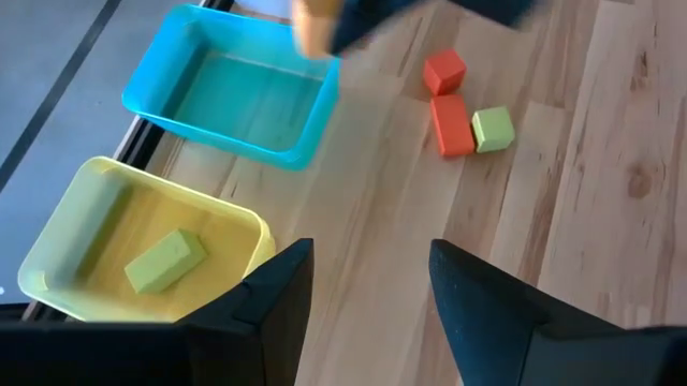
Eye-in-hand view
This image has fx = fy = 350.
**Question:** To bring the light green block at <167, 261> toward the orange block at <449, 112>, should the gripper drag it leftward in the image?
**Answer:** no

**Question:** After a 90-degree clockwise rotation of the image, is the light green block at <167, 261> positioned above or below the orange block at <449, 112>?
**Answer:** above

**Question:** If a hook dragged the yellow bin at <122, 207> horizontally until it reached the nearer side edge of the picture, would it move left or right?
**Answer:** left

